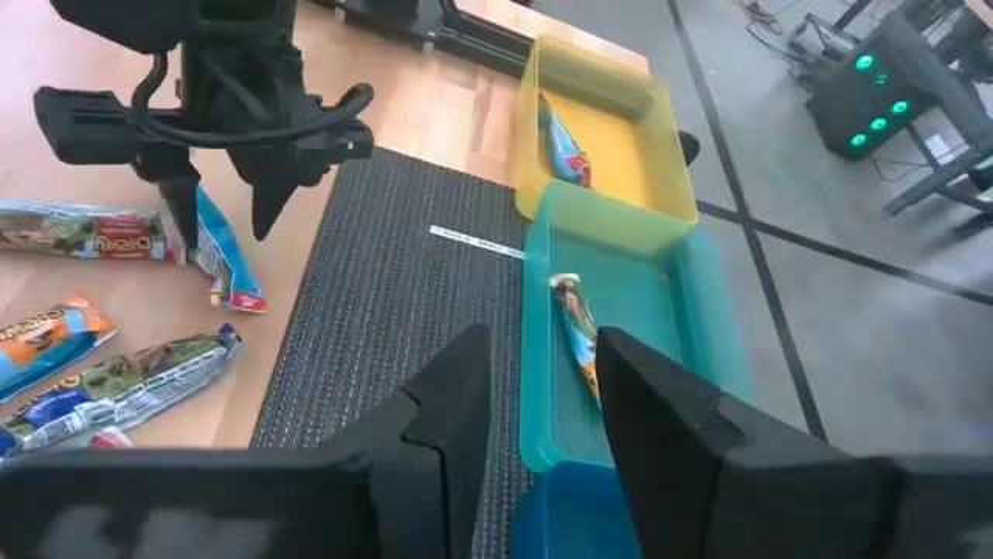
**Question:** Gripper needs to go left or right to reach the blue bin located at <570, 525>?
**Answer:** right

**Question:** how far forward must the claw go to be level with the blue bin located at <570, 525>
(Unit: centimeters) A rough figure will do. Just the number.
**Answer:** 18

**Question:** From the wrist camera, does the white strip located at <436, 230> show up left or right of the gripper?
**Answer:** left

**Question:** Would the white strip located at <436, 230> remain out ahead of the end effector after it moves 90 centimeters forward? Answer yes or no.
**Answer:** No

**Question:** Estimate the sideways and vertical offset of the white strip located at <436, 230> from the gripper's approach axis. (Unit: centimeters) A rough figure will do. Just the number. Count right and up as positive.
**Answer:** [-7, -7]

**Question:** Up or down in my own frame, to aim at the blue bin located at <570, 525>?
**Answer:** down

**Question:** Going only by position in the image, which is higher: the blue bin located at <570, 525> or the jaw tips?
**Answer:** The jaw tips

